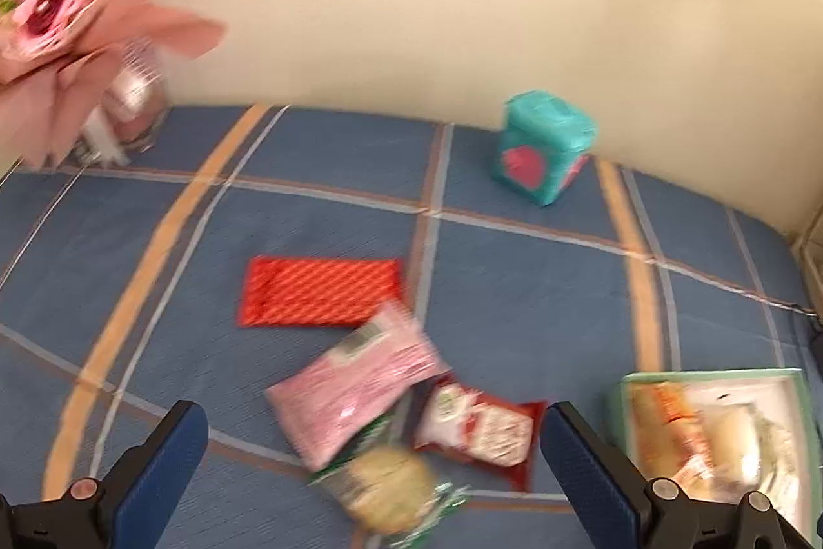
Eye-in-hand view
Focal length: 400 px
the red flat packet at (322, 291) end-to-end length	12.3 cm
closest to lens, the pink packet at (356, 391) or the red flat packet at (322, 291)	the pink packet
farther object (the teal box | the small red-and-white packet at (479, 428))	the teal box
